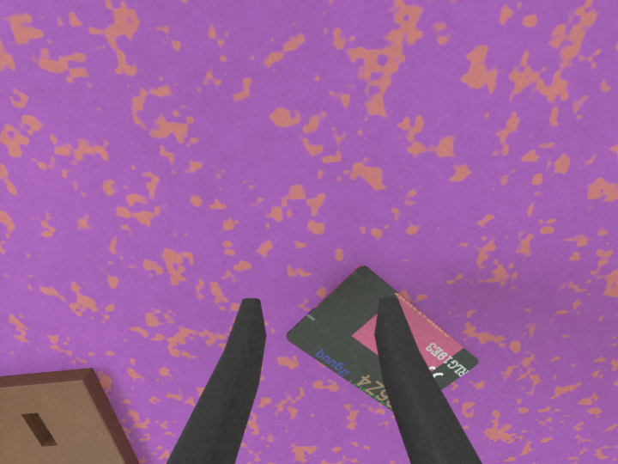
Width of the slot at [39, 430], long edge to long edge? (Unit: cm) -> 0.9
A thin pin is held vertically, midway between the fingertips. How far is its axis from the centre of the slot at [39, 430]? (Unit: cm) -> 16.7
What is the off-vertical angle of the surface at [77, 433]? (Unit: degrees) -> 90
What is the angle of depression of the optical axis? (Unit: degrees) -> 68
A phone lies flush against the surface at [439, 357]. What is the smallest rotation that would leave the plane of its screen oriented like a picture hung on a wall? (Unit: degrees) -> 90
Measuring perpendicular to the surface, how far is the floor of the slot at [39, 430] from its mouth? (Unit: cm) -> 0.6
